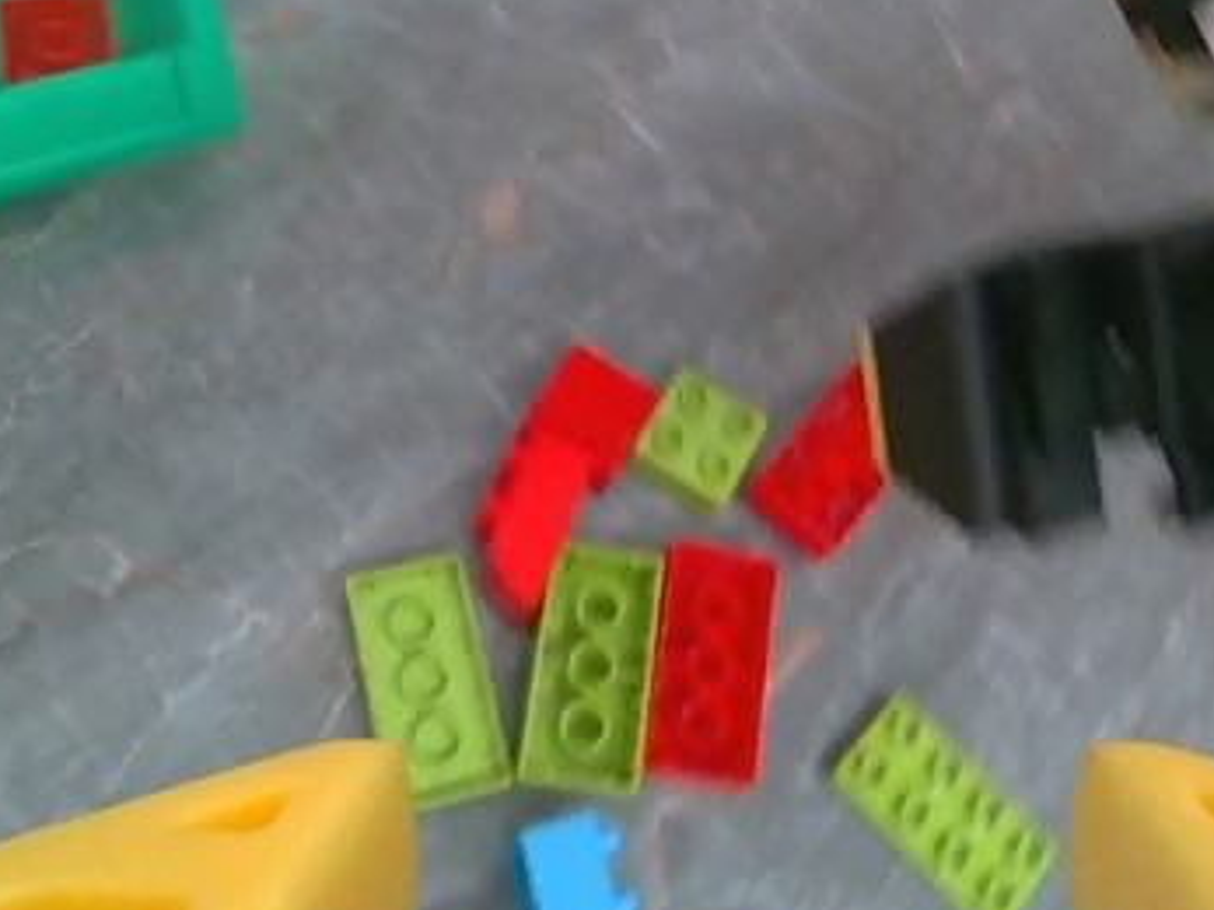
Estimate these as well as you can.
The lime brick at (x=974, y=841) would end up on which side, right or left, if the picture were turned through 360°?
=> Right
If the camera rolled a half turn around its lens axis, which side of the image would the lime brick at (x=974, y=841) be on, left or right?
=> Left
